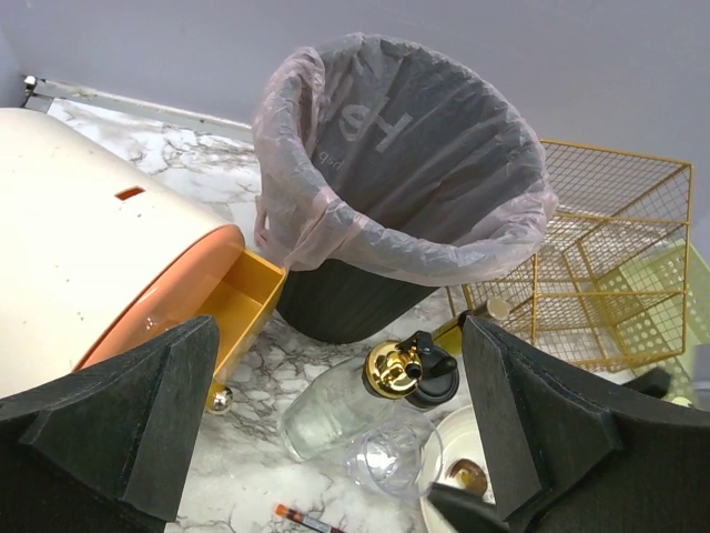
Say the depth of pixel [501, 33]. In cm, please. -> approximately 52.5 cm
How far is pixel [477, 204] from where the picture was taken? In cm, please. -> approximately 45.3 cm
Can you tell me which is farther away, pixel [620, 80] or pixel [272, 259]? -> pixel [620, 80]
